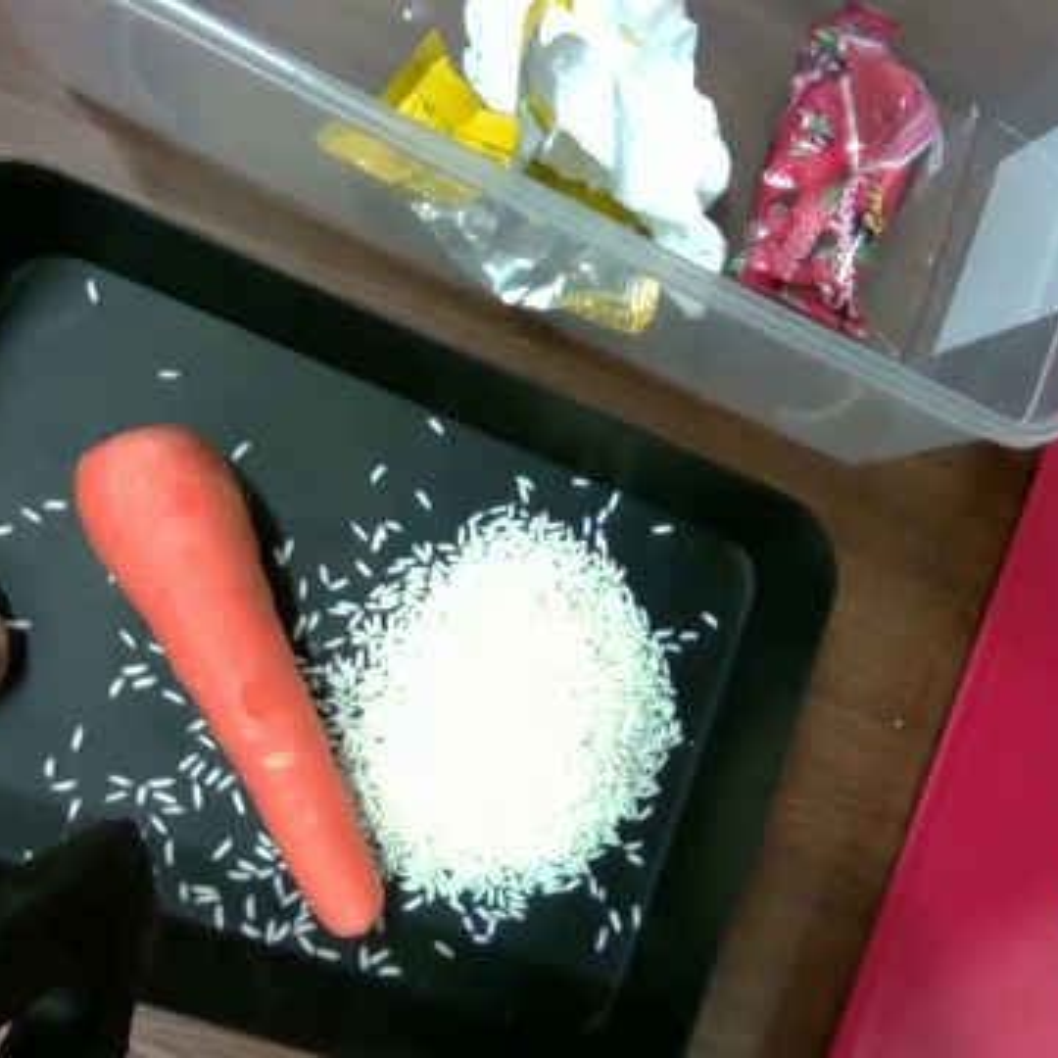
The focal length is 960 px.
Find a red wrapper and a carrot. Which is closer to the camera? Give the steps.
Red wrapper: at (862, 113), depth ≈ 32.0 cm
Carrot: at (157, 486), depth ≈ 24.4 cm
Compare the depths: 24.4 < 32.0
Answer: carrot
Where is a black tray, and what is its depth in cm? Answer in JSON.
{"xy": [45, 298], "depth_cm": 27.7}
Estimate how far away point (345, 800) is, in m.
0.27
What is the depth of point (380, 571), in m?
0.29
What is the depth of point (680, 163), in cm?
29.8
